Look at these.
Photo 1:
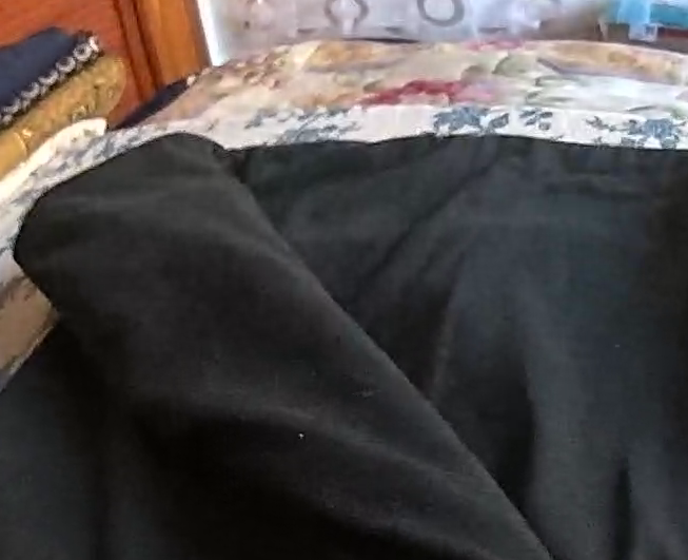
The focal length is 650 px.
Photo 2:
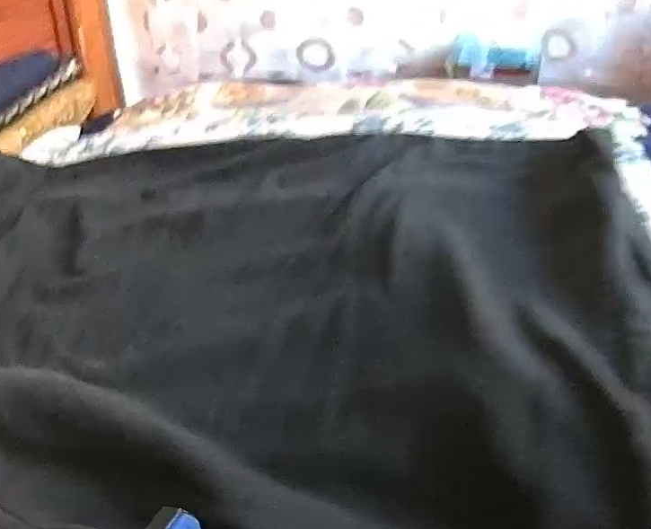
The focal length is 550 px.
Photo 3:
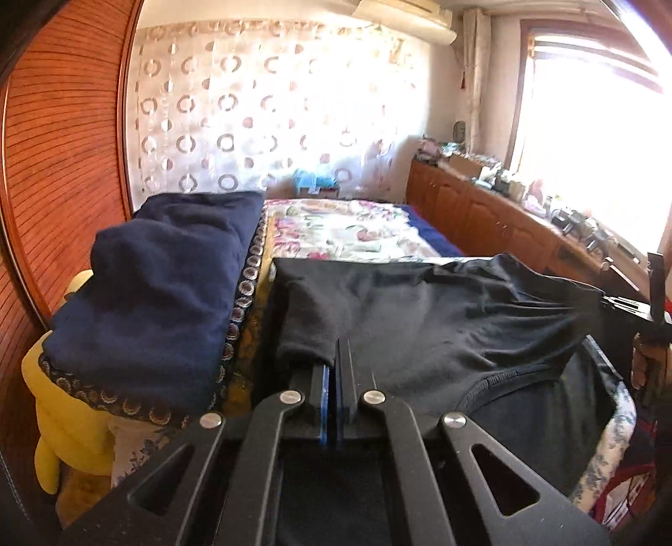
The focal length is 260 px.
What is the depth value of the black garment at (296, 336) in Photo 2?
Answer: about 209 millimeters
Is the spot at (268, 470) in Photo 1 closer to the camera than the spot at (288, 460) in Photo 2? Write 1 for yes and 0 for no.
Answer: 1
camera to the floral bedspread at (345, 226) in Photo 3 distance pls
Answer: about 1170 millimeters
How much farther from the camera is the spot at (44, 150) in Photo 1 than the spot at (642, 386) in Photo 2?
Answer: 337 millimeters
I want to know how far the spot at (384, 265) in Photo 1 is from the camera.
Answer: about 226 millimeters
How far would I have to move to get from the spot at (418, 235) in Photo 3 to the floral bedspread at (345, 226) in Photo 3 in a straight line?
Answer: about 359 millimeters
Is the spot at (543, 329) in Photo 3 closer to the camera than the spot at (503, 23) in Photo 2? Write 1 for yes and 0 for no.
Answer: 1
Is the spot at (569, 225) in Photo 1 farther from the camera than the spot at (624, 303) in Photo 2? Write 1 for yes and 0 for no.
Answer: 1
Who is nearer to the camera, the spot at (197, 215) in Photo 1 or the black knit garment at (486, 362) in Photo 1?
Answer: the black knit garment at (486, 362) in Photo 1
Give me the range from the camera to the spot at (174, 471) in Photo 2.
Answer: about 161 millimeters
